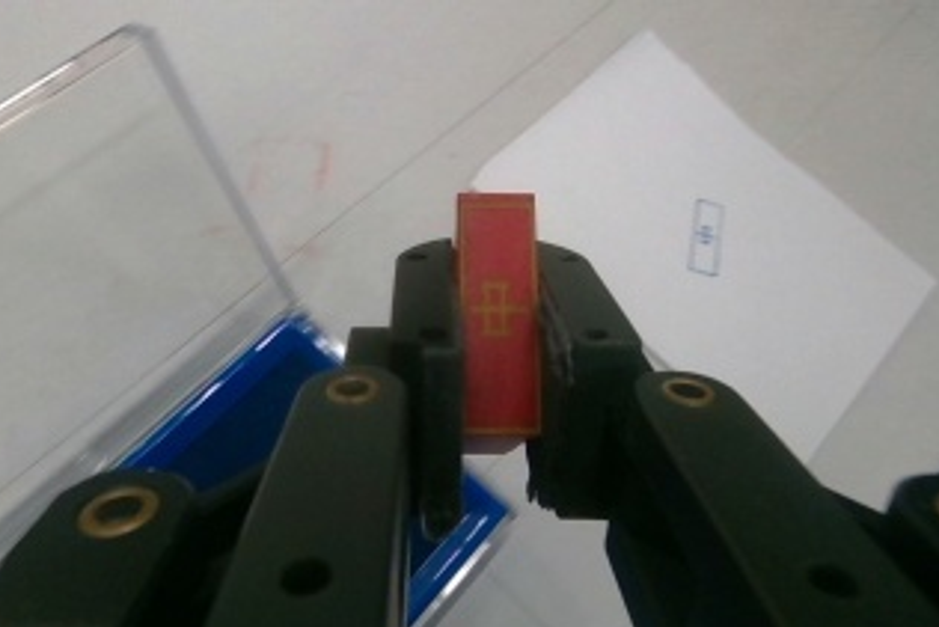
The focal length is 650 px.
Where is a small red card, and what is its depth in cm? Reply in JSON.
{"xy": [494, 316], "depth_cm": 10.1}
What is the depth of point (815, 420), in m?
0.210
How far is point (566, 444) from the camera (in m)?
0.088
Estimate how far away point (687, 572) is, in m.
0.067
